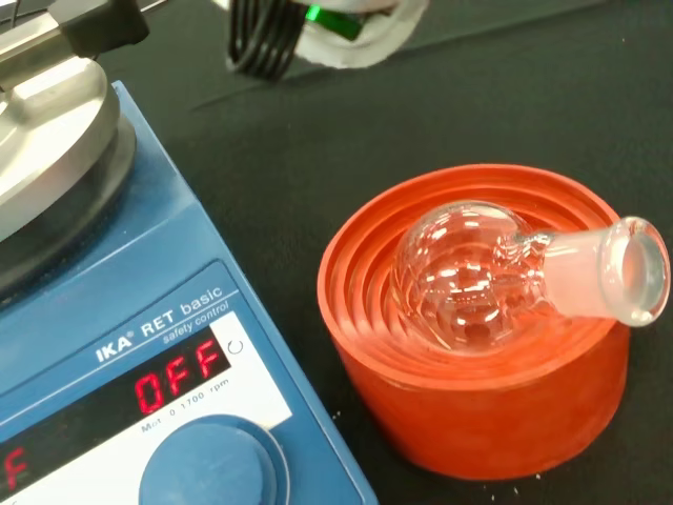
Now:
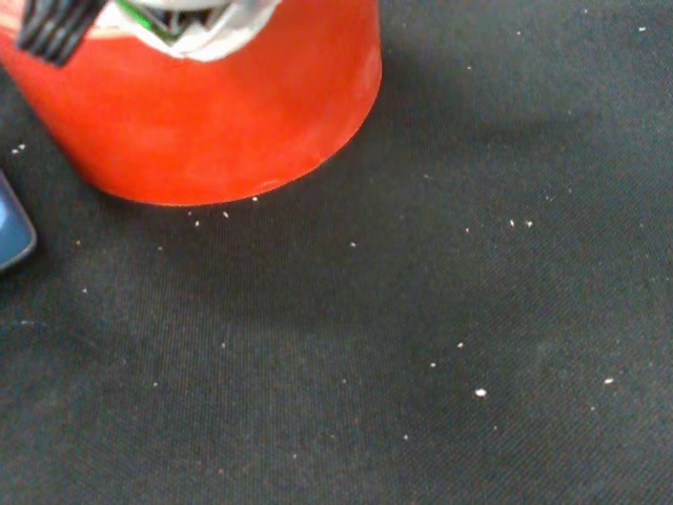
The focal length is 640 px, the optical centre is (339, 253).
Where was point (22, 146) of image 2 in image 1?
[339, 413]
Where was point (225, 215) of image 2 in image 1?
[515, 491]
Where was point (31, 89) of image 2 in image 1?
[380, 402]
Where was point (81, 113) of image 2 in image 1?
[420, 423]
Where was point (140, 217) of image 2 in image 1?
[445, 488]
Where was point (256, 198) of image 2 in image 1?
[538, 475]
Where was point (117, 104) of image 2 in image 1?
[452, 422]
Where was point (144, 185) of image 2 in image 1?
[452, 465]
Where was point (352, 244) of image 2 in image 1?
out of view
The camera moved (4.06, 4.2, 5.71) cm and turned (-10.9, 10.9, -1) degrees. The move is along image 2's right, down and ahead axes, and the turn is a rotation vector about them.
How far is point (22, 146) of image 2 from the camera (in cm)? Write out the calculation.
Match in image 1: (339, 413)
Lens distortion: small
Without the rotation = (339, 413) rotated by (10.9, -10.9, 1) degrees = (215, 288)
Disparity in x = 215 − 22 = 193 px
Pixels from centre = 215 − 339 = -124 px
Depth = (focal length × move right − pixels from centre × move ahead) / disparity = (640 × 4.06 − (-124) × 5.71) / 193 = (2598.4 − (-708.04)) / 193 = 3306.44 / 193 = 17.1 cm
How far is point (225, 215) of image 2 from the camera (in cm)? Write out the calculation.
Match in image 1: (515, 491)
Lens distortion: small
Without the rotation = (515, 491) rotated by (10.9, -10.9, 1) degrees = (381, 356)
Disparity in x = 381 − 225 = 156 px
Pixels from centre = 381 − 339 = 42 px
Depth = (focal length × move right − pixels from centre × move ahead) / disparity = (640 × 4.06 − 42 × 5.71) / 156 = (2598.4 − 239.82) / 156 = 2358.58 / 156 = 15.1 cm
